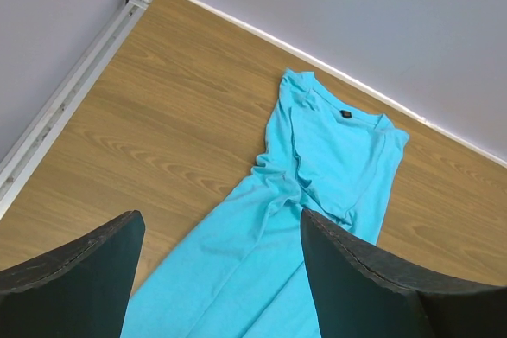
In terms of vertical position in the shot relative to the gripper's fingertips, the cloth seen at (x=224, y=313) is further down.
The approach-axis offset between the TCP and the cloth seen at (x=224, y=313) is 5.0 centimeters.
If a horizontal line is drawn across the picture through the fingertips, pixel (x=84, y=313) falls below it.
